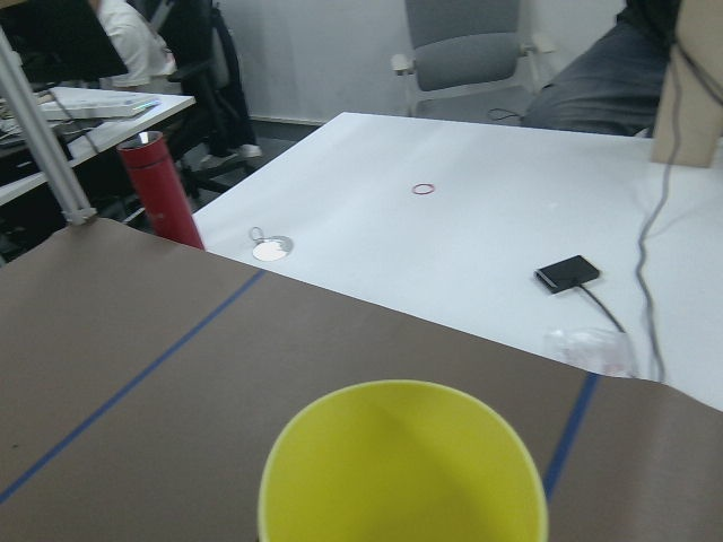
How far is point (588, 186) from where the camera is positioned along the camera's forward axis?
885 mm

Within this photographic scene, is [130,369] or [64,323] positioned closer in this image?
[130,369]

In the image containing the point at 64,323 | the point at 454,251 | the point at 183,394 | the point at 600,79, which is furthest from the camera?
the point at 600,79

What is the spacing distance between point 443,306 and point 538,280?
0.451ft

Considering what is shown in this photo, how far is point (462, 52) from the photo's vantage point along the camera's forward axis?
210.6 cm

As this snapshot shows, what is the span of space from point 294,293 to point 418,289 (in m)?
0.20

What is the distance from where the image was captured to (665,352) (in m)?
0.60

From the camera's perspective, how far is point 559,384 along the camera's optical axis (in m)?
0.46

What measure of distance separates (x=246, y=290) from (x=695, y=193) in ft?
2.30

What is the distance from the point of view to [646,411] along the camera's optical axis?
0.42 metres

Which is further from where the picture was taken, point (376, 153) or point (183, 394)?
point (376, 153)

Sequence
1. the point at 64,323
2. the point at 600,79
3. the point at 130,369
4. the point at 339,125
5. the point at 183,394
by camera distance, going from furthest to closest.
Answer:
the point at 339,125 > the point at 600,79 > the point at 64,323 > the point at 130,369 > the point at 183,394

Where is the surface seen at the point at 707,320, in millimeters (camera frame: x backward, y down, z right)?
(-623, 56, 413)

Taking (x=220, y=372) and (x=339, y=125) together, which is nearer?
(x=220, y=372)

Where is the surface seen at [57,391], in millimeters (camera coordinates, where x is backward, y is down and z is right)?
(-553, 125, -322)

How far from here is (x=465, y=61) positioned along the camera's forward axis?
6.950 feet

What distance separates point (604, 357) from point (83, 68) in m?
1.52

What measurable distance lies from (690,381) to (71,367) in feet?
2.21

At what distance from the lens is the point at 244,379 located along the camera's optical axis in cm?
52.4

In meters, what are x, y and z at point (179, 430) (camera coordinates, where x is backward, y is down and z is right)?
(-0.487, 0.147, -0.170)

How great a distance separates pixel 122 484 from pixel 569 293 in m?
0.56

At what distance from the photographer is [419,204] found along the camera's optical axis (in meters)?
0.93

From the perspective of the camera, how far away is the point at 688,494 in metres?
0.37
